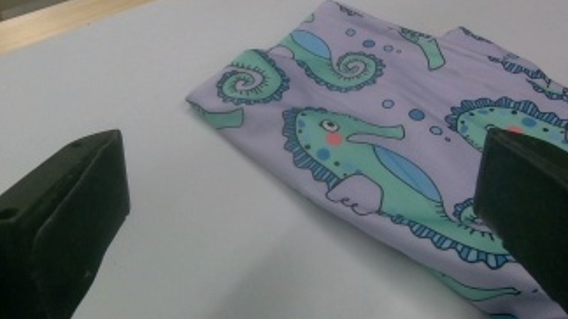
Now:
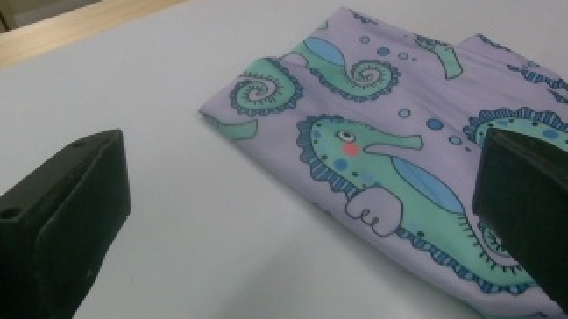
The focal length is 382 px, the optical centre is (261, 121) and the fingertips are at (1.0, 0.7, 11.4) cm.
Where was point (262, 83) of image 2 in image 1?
[249, 74]
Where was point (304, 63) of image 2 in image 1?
[290, 56]
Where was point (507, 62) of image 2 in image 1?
[488, 53]
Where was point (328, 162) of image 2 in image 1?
[311, 151]
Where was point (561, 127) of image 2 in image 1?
[539, 115]
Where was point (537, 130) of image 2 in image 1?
[516, 119]
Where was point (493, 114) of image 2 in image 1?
[474, 104]
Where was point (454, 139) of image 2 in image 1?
[435, 129]
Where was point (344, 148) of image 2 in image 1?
[327, 137]
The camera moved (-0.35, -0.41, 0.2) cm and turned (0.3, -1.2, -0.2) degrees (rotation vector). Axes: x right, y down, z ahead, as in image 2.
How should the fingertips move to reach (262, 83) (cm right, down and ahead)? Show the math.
In image 1: (249, 74)
Lens distortion: small
Without the rotation = (249, 74) rotated by (-0.3, 1.2, 0.2) degrees = (257, 76)
Shift in y = 76 - 83 = -7 px, too small to triangulate
Depth ≈ 22.4 cm
Right of the camera = (x - centre x) · depth / focal length = (262 - 261) · 22.4 / 382 = 0.1 cm
Down from the camera = (y - centre y) · depth / focal length = (83 - 121) · 22.4 / 382 = -2.2 cm
From the fingertips = (right, down, depth) - fingertips = (0.1, -2.2, 22.4) - (1.0, 0.7, 11.4) = (-0.9, -2.9, 11.0) cm
Between the fingers? no
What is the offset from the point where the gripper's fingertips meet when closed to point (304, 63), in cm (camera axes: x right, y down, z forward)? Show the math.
In image 1: (290, 56)
Lens distortion: small
Without the rotation = (290, 56) rotated by (-0.3, 1.2, 0.2) degrees = (298, 58)
Shift in x = 298 - 304 = -6 px, too small to triangulate
Depth ≈ 25.7 cm
Right of the camera = (x - centre x) · depth / focal length = (304 - 261) · 25.7 / 382 = 2.9 cm
Down from the camera = (y - centre y) · depth / focal length = (63 - 121) · 25.7 / 382 = -3.9 cm
From the fingertips = (right, down, depth) - fingertips = (2.9, -3.9, 25.7) - (1.0, 0.7, 11.4) = (1.9, -4.6, 14.3) cm
Between the fingers? no
